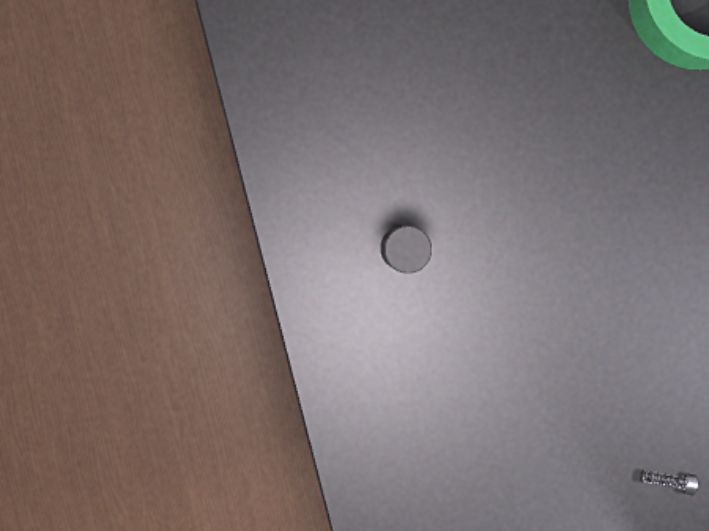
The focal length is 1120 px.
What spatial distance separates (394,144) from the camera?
33.67 inches

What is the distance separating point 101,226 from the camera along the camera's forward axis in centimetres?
161.4

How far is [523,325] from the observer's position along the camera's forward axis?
860 mm

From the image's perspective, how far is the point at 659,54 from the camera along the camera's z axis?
2.787 ft

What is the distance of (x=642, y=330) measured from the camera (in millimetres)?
862
